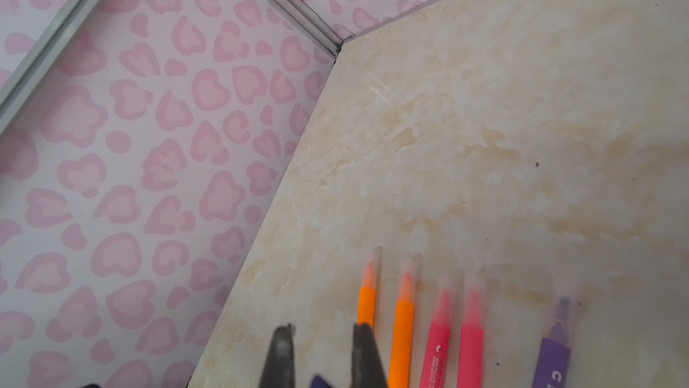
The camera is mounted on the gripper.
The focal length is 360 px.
For the purple pen seen at 554,350, give the up-or-down offset from the gripper's boresight in the wrist image. Round it. Tell me briefly. Just 11 centimeters down.
Depth of the orange pen seen at 405,297 from the viewer? Round it. Tell me briefly. 31 centimeters, roughly.
how far is the purple pen seen at 554,350 in front of gripper along the direction its pointing
Round it. Tell me briefly. Something like 8 centimeters.
